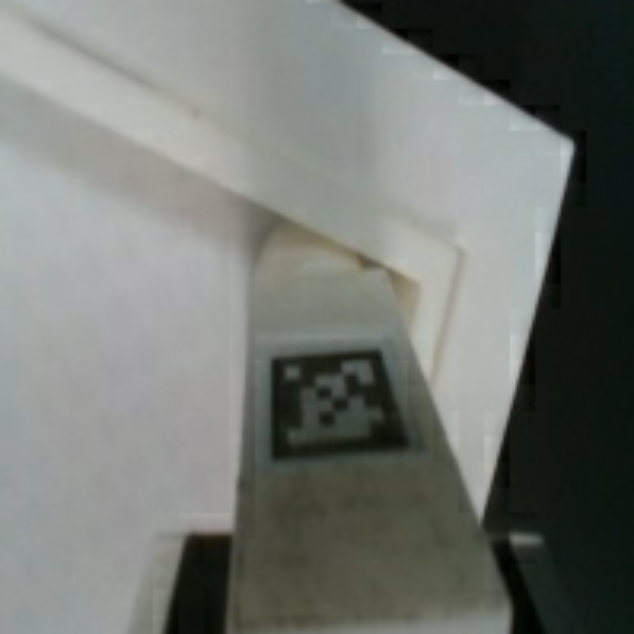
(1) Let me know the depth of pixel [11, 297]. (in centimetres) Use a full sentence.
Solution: The camera is separated from pixel [11, 297] by 13.2 centimetres.
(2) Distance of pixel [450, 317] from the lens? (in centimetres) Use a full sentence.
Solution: Seen from the camera, pixel [450, 317] lies at a depth of 12.1 centimetres.
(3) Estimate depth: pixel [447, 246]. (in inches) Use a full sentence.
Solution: The range from the camera to pixel [447, 246] is 4.6 inches.
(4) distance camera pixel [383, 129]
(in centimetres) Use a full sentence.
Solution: The range from the camera to pixel [383, 129] is 10.9 centimetres.
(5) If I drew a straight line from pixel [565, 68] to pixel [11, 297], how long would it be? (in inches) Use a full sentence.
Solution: Going straight from pixel [565, 68] to pixel [11, 297] covers 6.0 inches.
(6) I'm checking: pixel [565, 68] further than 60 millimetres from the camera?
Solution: Yep
